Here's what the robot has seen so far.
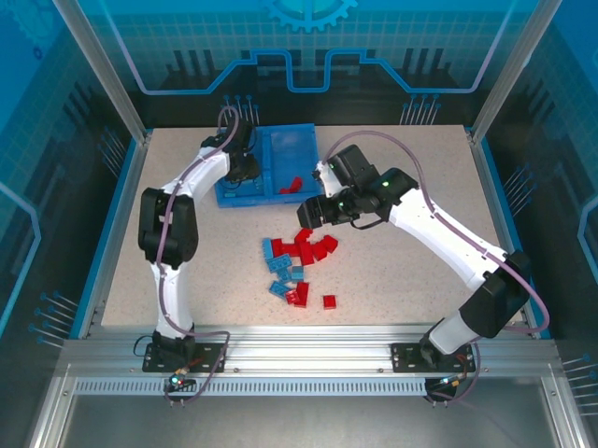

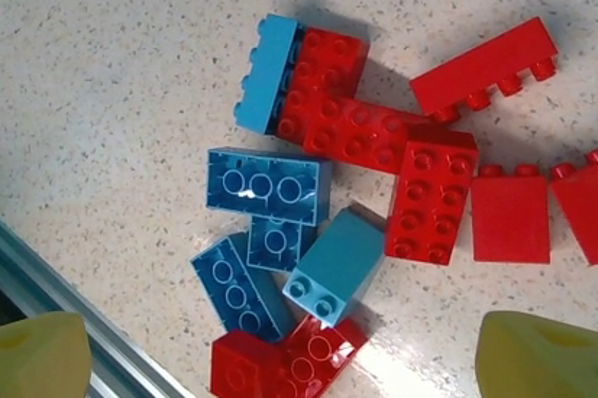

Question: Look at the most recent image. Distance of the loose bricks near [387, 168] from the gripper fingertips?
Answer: About 19.6 centimeters.

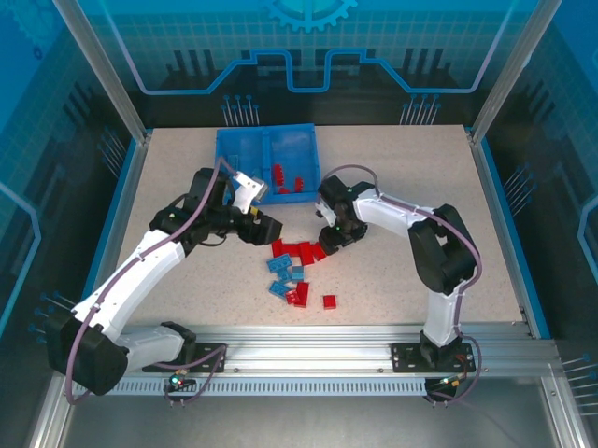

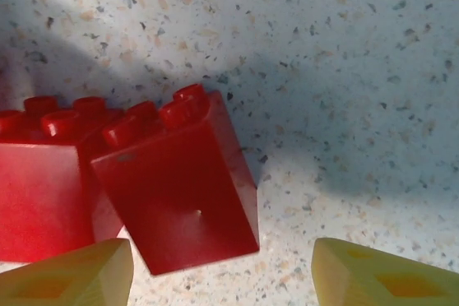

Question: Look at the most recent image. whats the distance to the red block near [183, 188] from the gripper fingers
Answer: 2.8 centimeters.

